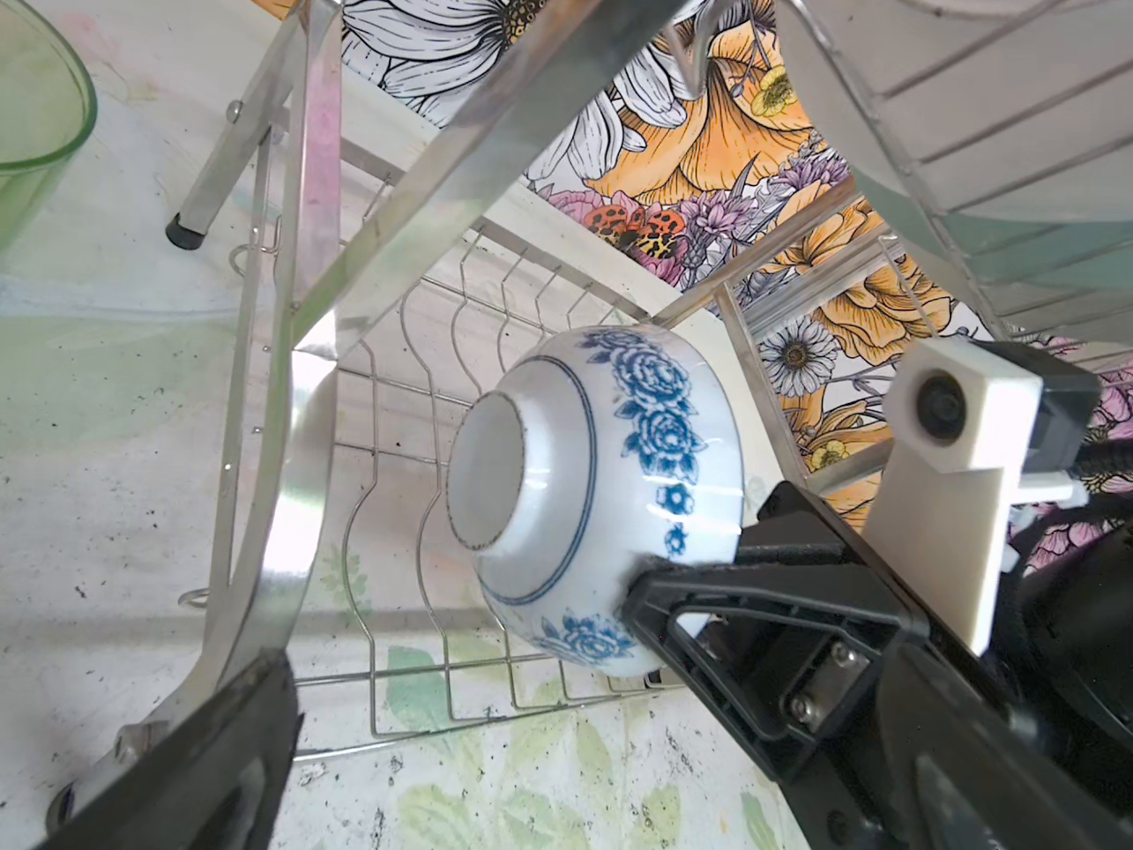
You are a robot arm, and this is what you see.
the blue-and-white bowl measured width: 9 cm
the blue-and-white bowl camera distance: 17 cm
